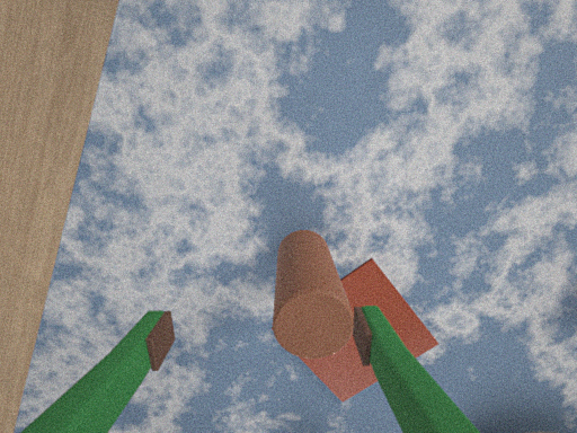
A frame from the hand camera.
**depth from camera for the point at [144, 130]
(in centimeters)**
18.1 cm

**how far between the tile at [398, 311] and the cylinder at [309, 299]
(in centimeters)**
12.7 cm

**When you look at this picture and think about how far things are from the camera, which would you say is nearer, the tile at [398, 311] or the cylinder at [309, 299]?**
The cylinder

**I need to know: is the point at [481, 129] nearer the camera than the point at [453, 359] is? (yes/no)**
Yes

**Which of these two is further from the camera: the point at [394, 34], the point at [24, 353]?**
The point at [24, 353]

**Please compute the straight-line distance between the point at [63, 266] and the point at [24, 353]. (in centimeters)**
159.8 cm

